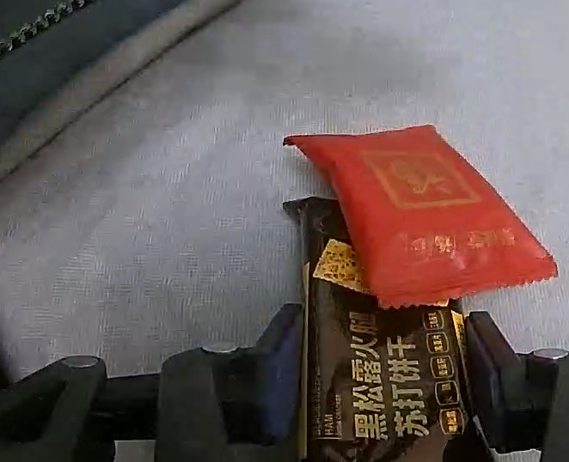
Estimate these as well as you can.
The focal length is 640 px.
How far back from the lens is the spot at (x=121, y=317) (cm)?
about 20.1 cm

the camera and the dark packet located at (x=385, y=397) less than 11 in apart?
yes

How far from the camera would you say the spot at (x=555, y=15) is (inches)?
about 11.0 in

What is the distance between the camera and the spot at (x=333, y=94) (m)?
about 0.254 m

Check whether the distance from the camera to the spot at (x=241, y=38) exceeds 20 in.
no

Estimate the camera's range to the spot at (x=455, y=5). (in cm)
about 28.7 cm

